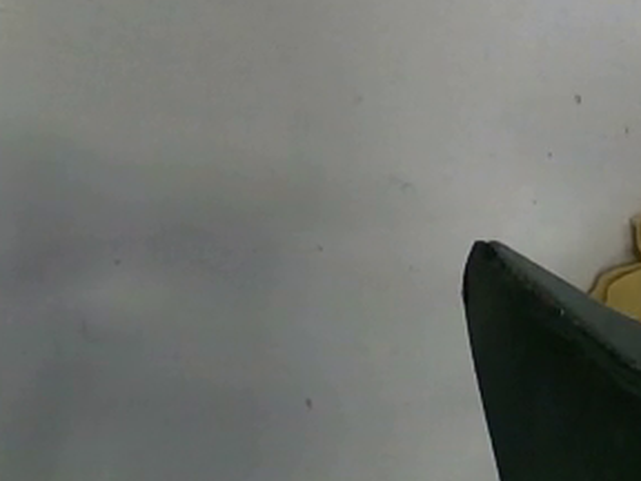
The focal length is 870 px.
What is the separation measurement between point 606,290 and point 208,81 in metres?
0.166

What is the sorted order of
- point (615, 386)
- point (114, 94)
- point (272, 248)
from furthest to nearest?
point (272, 248) > point (114, 94) > point (615, 386)

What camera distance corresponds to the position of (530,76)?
12.00 inches

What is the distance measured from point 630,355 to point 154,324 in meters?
0.183

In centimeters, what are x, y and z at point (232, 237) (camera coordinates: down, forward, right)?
(-0.1, 26.8, -2.7)

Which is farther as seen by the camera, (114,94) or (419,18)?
(419,18)

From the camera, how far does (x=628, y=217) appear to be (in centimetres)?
33.4

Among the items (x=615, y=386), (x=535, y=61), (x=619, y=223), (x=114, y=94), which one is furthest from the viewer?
(x=619, y=223)

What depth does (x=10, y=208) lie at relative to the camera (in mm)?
238

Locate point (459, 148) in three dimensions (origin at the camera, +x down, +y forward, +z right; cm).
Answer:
(-3.2, 29.7, 4.7)

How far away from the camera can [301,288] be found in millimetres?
281

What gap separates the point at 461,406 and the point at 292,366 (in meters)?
0.068

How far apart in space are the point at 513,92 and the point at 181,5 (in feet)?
0.397

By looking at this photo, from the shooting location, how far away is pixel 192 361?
10.61 inches

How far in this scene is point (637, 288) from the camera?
0.326m

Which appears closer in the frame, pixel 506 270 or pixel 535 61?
pixel 506 270

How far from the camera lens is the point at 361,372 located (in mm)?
296

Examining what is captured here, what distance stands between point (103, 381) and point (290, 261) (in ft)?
0.222

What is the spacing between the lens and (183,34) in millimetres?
250

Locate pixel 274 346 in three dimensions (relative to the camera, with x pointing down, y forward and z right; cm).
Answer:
(3.3, 28.1, -1.5)

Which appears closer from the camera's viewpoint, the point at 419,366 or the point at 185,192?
the point at 185,192

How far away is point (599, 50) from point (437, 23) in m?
0.069

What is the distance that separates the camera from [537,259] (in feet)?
1.048
